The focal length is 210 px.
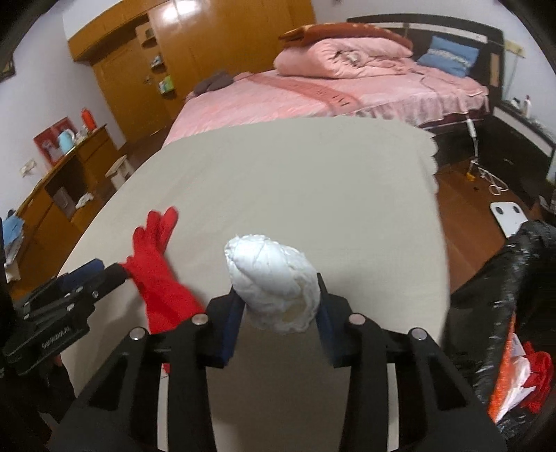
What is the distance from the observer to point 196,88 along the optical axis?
4.858 ft

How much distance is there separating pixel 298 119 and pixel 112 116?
3941 mm

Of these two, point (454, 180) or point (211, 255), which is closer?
point (211, 255)

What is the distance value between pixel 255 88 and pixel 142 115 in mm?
2965

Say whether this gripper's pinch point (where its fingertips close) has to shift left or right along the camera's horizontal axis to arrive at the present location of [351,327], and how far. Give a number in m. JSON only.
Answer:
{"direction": "right", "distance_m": 0.027}

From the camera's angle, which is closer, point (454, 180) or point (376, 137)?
point (376, 137)

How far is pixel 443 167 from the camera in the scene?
2.983ft

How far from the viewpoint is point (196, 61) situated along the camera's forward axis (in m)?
2.091

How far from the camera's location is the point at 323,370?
108mm

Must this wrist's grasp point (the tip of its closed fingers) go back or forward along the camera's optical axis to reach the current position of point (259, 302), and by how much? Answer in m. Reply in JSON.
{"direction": "back", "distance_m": 0.040}

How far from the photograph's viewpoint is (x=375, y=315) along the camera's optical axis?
0.406 ft

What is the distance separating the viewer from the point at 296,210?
20.4 cm

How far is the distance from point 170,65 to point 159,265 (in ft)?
10.515

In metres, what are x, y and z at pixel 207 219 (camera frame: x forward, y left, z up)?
(0.226, 0.078, 0.010)

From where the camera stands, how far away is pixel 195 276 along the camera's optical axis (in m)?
0.177

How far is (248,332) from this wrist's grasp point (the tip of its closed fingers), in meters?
0.043

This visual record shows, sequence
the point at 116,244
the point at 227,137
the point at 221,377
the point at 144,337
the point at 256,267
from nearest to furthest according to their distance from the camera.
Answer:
the point at 144,337, the point at 256,267, the point at 221,377, the point at 116,244, the point at 227,137

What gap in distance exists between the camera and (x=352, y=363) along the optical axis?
0.061 metres

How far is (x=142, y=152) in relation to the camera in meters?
2.401

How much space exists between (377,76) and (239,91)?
2.520 ft

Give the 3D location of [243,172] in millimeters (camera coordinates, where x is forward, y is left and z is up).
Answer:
(271, 46, 73)

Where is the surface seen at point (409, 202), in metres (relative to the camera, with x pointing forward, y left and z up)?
(0.181, -0.129, 0.025)

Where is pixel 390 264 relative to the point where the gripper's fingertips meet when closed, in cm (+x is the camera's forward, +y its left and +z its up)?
(1.7, -8.4, 0.9)

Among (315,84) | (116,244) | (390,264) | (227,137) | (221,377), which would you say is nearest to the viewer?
(221,377)

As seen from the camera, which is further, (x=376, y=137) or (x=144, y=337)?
(x=376, y=137)

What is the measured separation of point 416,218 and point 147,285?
25.3 centimetres

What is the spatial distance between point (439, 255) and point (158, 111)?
3.871 metres
